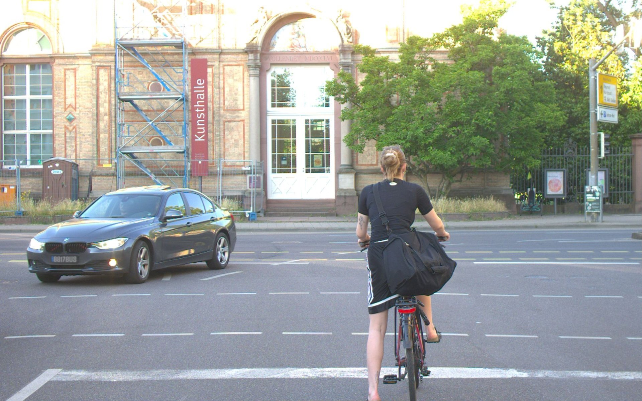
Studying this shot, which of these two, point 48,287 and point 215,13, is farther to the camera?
point 215,13

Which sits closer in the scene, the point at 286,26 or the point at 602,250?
the point at 602,250

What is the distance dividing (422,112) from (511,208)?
5.45m

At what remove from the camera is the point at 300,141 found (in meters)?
45.2

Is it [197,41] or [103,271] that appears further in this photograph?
[197,41]

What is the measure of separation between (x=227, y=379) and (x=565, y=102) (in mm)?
40373

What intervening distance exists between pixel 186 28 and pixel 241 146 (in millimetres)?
5090

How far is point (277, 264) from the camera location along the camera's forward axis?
20946mm

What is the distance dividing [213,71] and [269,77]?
3.72 meters

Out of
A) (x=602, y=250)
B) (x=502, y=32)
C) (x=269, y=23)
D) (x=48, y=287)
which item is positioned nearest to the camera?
(x=48, y=287)

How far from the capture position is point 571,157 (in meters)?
47.3

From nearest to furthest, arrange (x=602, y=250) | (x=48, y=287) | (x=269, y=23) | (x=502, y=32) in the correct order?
(x=48, y=287) < (x=602, y=250) < (x=502, y=32) < (x=269, y=23)

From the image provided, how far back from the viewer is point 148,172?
44.8 meters

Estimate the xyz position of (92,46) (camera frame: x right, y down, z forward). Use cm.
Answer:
(-899, -592, 4557)

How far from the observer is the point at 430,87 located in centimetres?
4092

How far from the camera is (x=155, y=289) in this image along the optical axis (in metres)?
16.4

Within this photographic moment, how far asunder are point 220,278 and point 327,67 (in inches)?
1091

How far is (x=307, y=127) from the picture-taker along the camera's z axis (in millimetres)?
45138

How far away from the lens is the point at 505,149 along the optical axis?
146 ft

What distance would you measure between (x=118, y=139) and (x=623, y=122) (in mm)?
19078

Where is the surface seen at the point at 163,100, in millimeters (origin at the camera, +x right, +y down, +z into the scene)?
(-6067, -3746, 44784)

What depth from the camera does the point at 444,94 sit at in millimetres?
40873

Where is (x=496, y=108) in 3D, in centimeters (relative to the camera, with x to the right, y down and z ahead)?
(614, -302, 3973)
